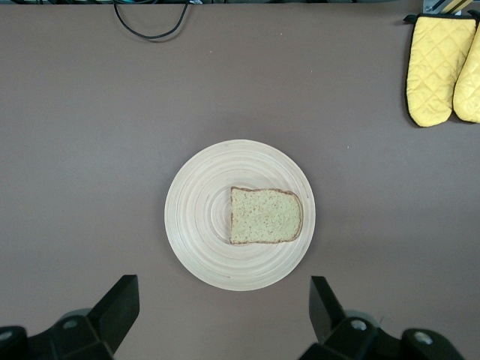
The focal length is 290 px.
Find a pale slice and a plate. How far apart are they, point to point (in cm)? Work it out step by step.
Pale slice: at (265, 214), depth ≈ 58.3 cm
Plate: at (197, 205), depth ≈ 59.9 cm
Gap across the image ≈ 14.0 cm
Depth gap = 59.9 − 58.3 = 1.6 cm
Distance = √(gap across the image² + depth gap²) = √(14.0² + 1.6²) = 14.1 cm
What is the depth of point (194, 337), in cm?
62.2
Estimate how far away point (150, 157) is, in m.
0.620
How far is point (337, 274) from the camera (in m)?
0.624
